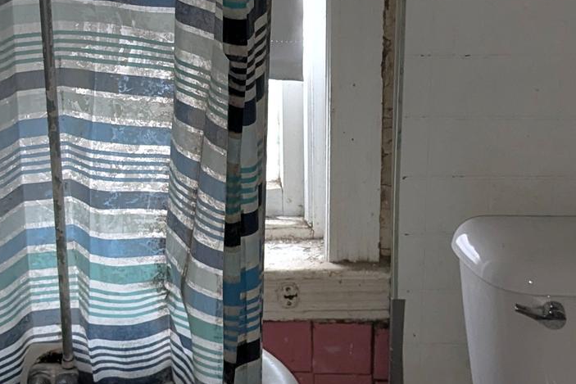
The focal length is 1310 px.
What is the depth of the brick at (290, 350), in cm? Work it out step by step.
Opposite edges: (291, 321), (291, 371)
True span ~ 8.8 cm
Span in pixels = 371 - 321 = 50 px
Distance from the camera = focal length * true span / span in pixels = 1310 * 8.8 / 50 = 230.6 cm
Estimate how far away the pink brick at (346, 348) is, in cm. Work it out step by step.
Opposite edges: (313, 348), (372, 348)
True span ~ 10.5 cm
Span in pixels = 372 - 313 = 59 px
Distance from the camera = focal length * true span / span in pixels = 1310 * 10.5 / 59 = 233.1 cm
